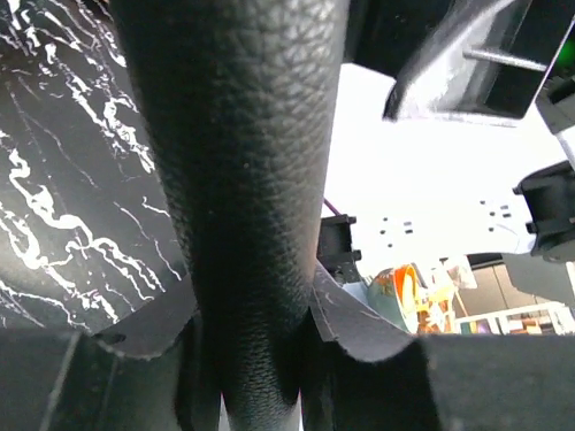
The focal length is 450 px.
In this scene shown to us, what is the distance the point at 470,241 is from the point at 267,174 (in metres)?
0.50

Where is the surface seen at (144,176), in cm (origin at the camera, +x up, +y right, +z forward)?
(4.2, -15.4, 47.5)

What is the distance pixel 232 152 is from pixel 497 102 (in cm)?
16.4

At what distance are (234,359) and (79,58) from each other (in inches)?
17.34

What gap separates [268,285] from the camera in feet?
0.24

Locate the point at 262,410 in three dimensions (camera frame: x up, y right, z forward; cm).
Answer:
(-4.5, -0.6, 10.5)

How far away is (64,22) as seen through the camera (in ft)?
1.41

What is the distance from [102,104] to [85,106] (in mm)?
25

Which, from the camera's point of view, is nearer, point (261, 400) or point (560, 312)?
point (261, 400)

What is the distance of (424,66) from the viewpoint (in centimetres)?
13.7

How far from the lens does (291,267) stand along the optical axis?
74mm

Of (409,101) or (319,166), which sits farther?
(409,101)

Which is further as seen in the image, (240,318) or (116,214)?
(116,214)

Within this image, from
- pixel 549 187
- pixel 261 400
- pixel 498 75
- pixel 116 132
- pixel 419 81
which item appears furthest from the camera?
pixel 549 187

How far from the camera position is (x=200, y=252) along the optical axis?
6.7 centimetres

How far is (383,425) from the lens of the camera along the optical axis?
0.04 meters

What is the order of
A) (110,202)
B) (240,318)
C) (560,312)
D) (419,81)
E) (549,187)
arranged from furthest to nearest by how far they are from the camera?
(560,312) > (549,187) > (110,202) > (419,81) > (240,318)

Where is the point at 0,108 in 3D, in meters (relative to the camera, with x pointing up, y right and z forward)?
(0.085, -0.229, 0.342)

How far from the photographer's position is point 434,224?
20.48 inches

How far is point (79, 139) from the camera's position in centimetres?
40.7

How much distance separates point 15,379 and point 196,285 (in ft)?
0.15

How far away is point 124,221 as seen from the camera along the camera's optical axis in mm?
430

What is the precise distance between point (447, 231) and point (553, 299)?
0.77 meters
